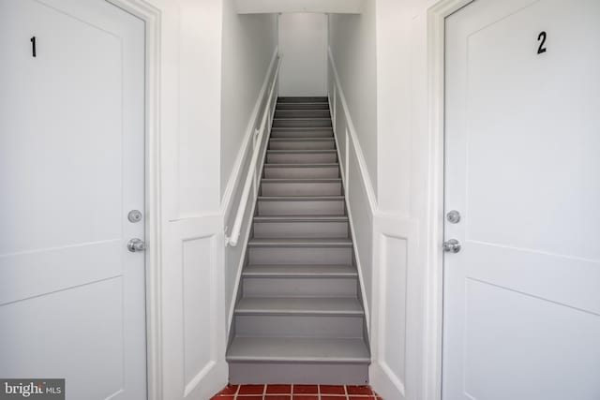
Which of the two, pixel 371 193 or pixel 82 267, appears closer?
pixel 82 267

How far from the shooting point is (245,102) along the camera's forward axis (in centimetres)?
240

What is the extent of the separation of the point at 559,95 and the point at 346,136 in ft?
5.73

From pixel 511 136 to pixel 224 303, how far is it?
1625mm

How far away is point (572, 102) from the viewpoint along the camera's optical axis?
0.97 meters

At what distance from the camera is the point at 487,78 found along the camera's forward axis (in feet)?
4.06

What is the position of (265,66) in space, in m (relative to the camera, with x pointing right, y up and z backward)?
(-0.40, 1.57, -3.52)

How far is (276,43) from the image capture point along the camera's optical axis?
4320 mm

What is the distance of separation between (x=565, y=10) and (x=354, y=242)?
1670 millimetres

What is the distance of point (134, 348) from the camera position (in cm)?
139

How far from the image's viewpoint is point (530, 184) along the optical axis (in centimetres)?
109

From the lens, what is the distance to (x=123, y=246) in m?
1.35

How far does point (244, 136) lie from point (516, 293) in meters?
1.93

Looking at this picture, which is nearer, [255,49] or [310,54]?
[255,49]

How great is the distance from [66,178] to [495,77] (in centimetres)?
173

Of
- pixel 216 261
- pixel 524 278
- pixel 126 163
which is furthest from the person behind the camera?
pixel 216 261

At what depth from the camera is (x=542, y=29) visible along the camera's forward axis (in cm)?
105

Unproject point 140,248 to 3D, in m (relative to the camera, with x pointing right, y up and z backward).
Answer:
(-0.73, -0.22, -1.37)

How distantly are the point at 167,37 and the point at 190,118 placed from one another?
370mm

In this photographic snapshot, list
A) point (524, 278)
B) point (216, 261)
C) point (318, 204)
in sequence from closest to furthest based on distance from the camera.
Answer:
point (524, 278)
point (216, 261)
point (318, 204)

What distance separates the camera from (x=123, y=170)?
1341 millimetres

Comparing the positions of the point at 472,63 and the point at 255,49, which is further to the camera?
the point at 255,49

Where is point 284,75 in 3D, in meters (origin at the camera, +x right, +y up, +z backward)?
(-0.28, 2.25, -5.43)
